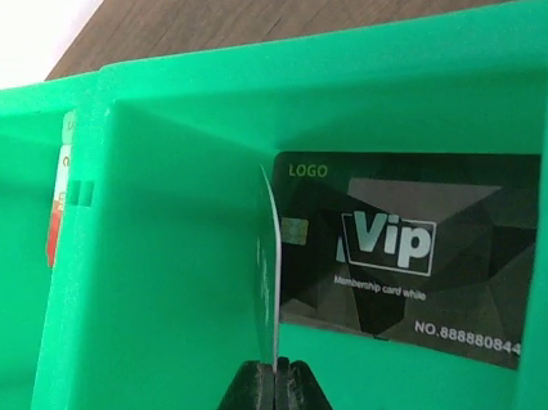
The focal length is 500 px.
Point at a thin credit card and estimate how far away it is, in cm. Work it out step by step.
Pixel: (407, 248)
Edges: (402, 341), (406, 154)
Size in the image = sqrt((406 - 402)^2 + (341 - 154)^2) = 187 px
True size ≈ 5.3 cm
Distance from the camera = focal length * true size / size in the image = 500 * 5.3 / 187 = 14.2 cm
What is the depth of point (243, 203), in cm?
17.0
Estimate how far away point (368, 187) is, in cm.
15.2
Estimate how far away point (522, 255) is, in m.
0.124
